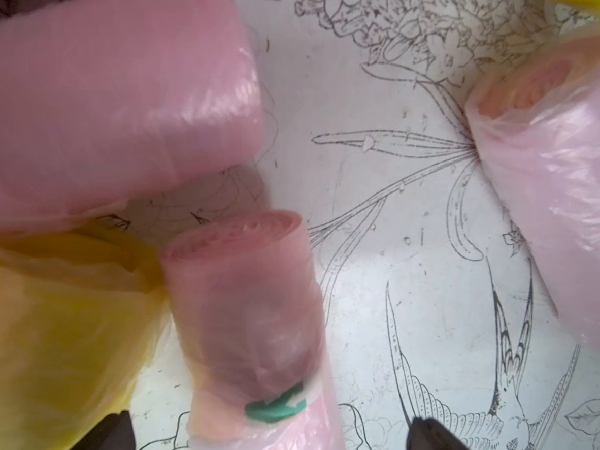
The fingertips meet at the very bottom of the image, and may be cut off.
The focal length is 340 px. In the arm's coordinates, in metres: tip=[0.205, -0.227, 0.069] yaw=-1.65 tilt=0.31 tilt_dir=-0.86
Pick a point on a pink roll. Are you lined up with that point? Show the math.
Pink roll: pixel (255, 345)
Going straight down, the gripper lands at: (265, 404)
Gap right in the image ≈ -0.003 m
Gap up in the image ≈ 0.019 m
Image right, in the arm's axes = (cos(yaw), sin(yaw)) = (cos(-1.65), sin(-1.65)) = (-0.079, -0.997)
Image up, in the arm's axes = (-sin(yaw), cos(yaw)) = (0.997, -0.079)
Move = gap right × image right + gap up × image up = -0.003 × (-0.079, -0.997) + 0.019 × (0.997, -0.079) = (0.019, 0.001) m
Goal = tip + move = (0.205, -0.227) + (0.019, 0.001) = (0.224, -0.226) m
Distance to move = √(0.019² + 0.001²) = 0.019 m
Lined up (within 0.02 m)? 0.019 < 0.02, so yes
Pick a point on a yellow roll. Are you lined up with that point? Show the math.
Yellow roll: pixel (39, 345)
Going straight down, the gripper lands at: (265, 404)
Gap right in the image ≈ -0.058 m
Gap up in the image ≈ 0.027 m
Image right, in the arm's axes = (cos(yaw), sin(yaw)) = (cos(-1.65), sin(-1.65)) = (-0.079, -0.997)
Image up, in the arm's axes = (-sin(yaw), cos(yaw)) = (0.997, -0.079)
Move = gap right × image right + gap up × image up = -0.058 × (-0.079, -0.997) + 0.027 × (0.997, -0.079) = (0.032, 0.056) m
Goal = tip + move = (0.205, -0.227) + (0.032, 0.056) = (0.237, -0.171) m
Distance to move = √(0.032² + 0.056²) = 0.064 m
Lined up (within 0.02 m)? 0.064 ≥ 0.02, so no
